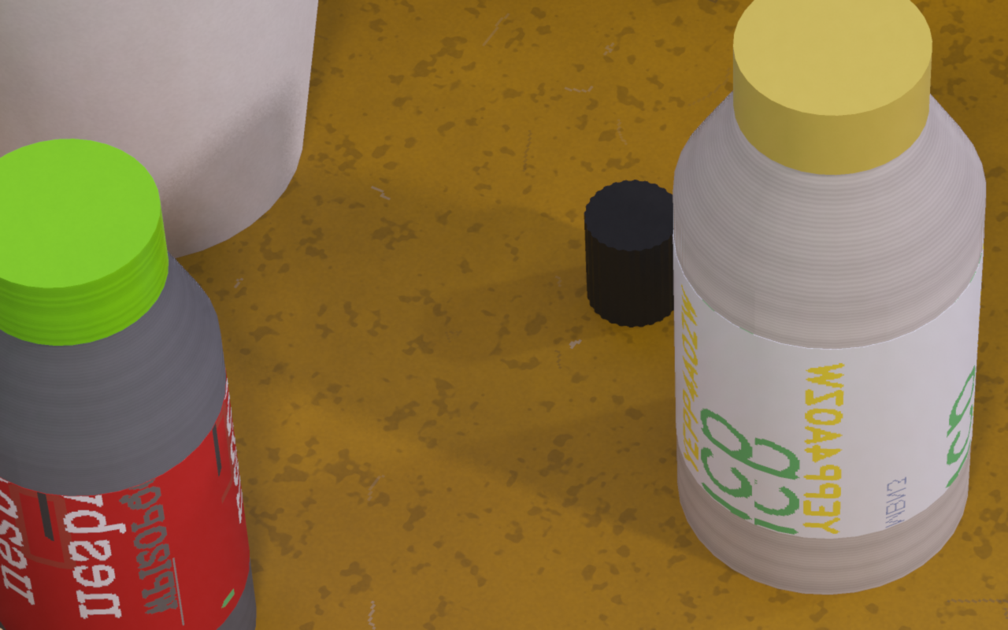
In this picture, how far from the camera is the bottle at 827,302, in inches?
approximately 27.4 in

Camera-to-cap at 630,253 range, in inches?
approximately 30.6 in

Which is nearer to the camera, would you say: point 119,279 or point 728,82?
point 119,279

